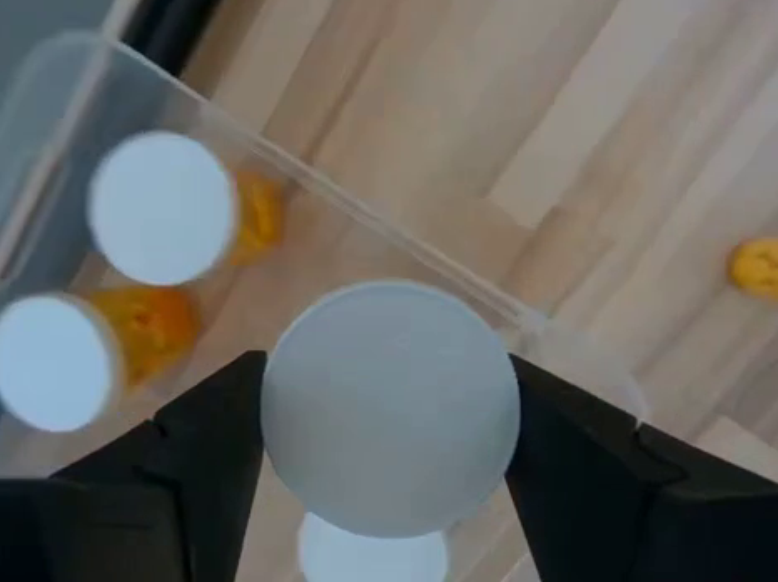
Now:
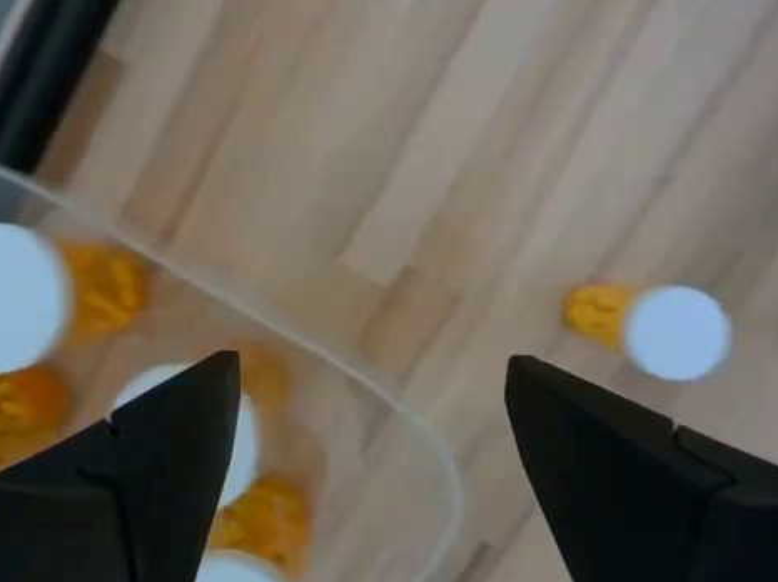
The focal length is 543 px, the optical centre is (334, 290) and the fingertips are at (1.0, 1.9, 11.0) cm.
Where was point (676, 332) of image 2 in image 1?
out of view
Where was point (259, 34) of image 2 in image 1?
out of view
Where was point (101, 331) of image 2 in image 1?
[237, 258]
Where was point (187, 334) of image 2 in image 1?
[319, 269]
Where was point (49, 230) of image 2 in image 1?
[208, 144]
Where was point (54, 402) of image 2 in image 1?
[184, 327]
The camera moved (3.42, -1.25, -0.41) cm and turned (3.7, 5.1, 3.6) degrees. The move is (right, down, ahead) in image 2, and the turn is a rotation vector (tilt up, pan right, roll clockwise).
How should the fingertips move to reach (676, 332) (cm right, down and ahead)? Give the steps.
In image 1: out of view, so can't triangulate
Depth by eye ≈ 14.4 cm
Right of the camera = (x - centre x) * depth / focal length = (676 - 334) * 14.4 / 543 = 9.1 cm
Down from the camera = (y - centre y) * depth / focal length = (332 - 290) * 14.4 / 543 = 1.1 cm
From the fingertips = (right, down, depth) - fingertips = (9.1, 1.1, 14.4) - (1.0, 1.9, 11.0) = (8.1, -0.8, 3.4) cm
Between the fingers? no
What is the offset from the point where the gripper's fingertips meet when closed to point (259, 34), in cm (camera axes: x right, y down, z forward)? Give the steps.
In image 1: out of view, so can't triangulate
Depth by eye ≈ 21.0 cm
Right of the camera = (x - centre x) * depth / focal length = (259 - 334) * 21.0 / 543 = -2.9 cm
Down from the camera = (y - centre y) * depth / focal length = (34 - 290) * 21.0 / 543 = -9.9 cm
From the fingertips = (right, down, depth) - fingertips = (-2.9, -9.9, 21.0) - (1.0, 1.9, 11.0) = (-3.9, -11.8, 10.0) cm
Between the fingers? no
